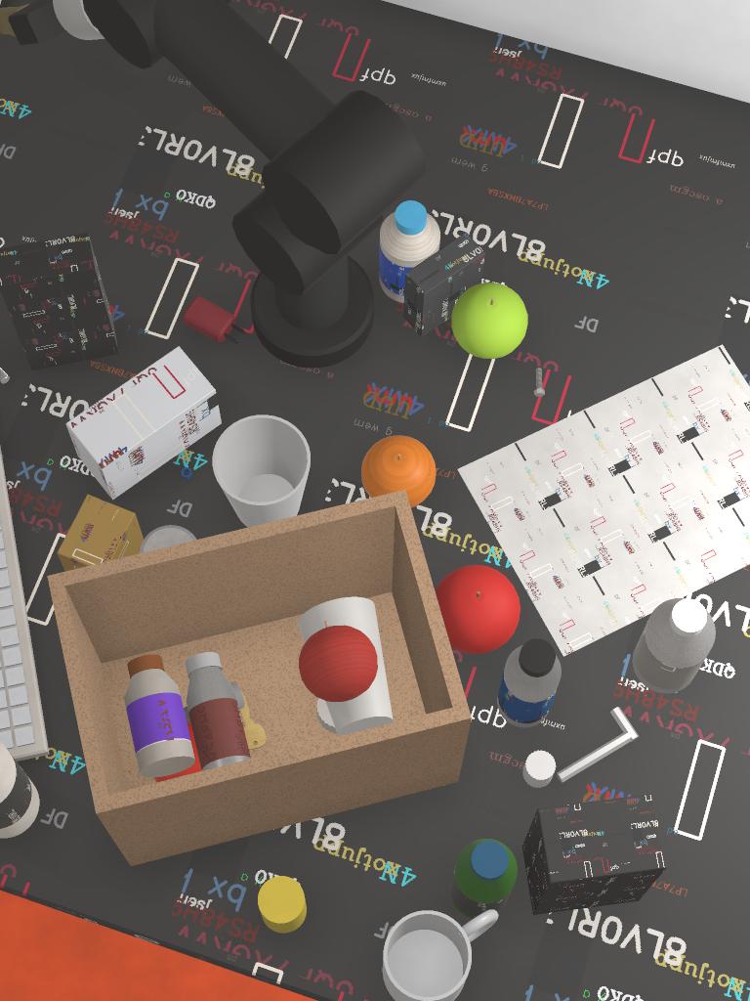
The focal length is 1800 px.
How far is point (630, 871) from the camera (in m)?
1.427
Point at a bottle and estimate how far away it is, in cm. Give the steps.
Position in the image: (528, 683)
Opposite edges: (503, 674), (555, 691)
Size in pixels = sqrt((555 - 503)^2 + (691 - 674)^2) = 55 px
Physical size: about 4.7 cm
Depth = focal length * physical size / size in pixels = 1800 * 4.7 / 55 = 153.8 cm
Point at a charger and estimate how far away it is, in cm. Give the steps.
Position in the image: (210, 320)
Opposite edges: (207, 335), (222, 309)
Size in pixels = sqrt((222 - 207)^2 + (335 - 309)^2) = 30 px
Physical size: about 3.0 cm
Depth = focal length * physical size / size in pixels = 1800 * 3.0 / 30 = 180.0 cm
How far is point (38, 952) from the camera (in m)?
2.208
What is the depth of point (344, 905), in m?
1.573
